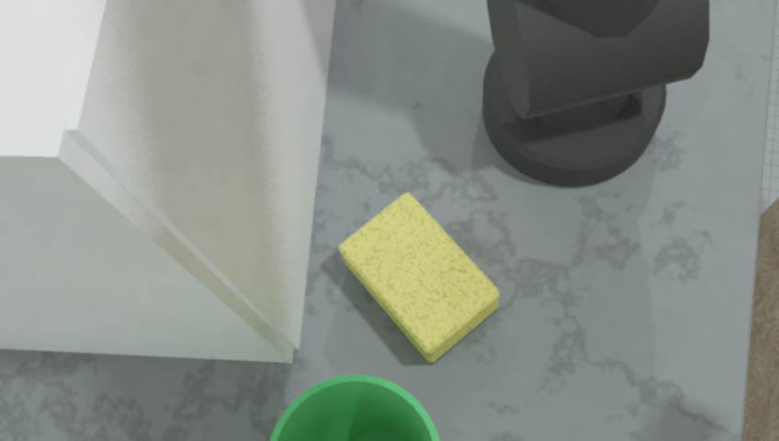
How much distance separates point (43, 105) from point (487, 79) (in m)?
0.340

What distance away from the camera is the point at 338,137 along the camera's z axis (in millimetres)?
545

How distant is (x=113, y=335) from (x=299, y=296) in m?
0.112

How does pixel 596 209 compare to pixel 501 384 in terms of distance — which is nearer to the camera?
pixel 501 384

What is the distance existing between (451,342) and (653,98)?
0.198m

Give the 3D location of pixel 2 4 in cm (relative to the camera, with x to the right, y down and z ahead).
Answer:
(-11.4, -6.3, 23.2)

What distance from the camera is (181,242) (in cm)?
30.2

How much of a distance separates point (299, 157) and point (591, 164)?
0.179m

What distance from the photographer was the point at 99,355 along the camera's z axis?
19.91 inches

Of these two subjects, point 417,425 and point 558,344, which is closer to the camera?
point 417,425

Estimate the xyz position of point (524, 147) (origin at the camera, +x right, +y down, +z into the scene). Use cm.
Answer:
(8.4, -4.5, 49.1)

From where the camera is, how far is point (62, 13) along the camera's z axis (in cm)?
22.8

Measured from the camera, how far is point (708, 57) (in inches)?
21.26

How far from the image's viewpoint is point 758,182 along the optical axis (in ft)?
1.658

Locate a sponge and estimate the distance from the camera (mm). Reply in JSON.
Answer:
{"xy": [420, 277], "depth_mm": 462}

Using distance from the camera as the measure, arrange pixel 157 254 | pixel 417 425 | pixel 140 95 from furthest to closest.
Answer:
pixel 417 425 > pixel 157 254 > pixel 140 95

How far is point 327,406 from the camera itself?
395 millimetres

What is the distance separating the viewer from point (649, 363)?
1.549 feet
